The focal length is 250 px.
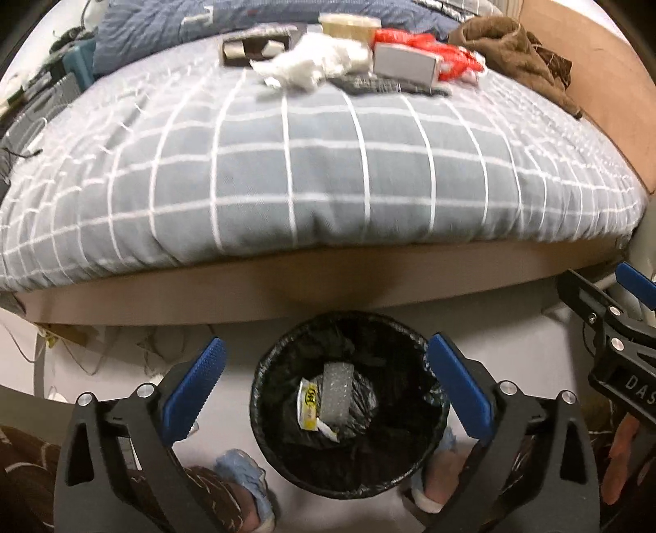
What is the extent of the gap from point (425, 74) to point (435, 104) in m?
0.072

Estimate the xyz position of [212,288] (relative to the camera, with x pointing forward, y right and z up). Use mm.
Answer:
(250, -120, -20)

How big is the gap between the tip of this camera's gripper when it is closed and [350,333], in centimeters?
27.1

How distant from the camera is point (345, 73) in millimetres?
202

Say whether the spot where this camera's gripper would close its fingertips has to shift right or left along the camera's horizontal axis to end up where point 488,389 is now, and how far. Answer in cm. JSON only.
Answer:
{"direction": "right", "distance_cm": 5.4}

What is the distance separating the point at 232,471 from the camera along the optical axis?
1.266ft

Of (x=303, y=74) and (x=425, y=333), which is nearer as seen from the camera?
(x=303, y=74)

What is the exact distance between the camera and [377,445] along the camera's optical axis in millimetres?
359

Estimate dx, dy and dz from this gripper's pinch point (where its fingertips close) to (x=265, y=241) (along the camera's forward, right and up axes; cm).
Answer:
(2.8, -3.8, 5.3)

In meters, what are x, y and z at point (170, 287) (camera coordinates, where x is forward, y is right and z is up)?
(0.234, -0.166, -0.019)

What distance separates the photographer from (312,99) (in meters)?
0.166

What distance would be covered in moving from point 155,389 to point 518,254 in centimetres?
39.9

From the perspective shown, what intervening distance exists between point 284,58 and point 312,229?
14.1 centimetres

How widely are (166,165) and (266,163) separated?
74 millimetres

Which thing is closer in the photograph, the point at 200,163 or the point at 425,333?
the point at 200,163

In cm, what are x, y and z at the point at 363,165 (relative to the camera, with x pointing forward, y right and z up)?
(15.0, 2.4, 6.6)

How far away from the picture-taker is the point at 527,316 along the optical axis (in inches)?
24.42

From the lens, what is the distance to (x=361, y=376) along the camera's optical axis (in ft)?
1.672

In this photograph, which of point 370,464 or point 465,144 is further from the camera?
point 370,464

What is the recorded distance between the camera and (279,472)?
25.1cm

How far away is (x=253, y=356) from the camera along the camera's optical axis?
1.859 feet

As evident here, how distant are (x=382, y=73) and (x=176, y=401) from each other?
0.330 m

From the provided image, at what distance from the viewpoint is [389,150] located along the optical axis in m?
0.151

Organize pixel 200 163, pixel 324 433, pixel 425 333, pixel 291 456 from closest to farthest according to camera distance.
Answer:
pixel 200 163
pixel 291 456
pixel 324 433
pixel 425 333

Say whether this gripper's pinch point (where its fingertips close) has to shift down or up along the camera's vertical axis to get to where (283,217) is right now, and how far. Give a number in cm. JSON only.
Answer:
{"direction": "up", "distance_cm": 6.7}

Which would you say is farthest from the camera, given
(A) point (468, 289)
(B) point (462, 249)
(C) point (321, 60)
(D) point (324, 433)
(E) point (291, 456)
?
(D) point (324, 433)

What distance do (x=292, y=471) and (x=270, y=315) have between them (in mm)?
230
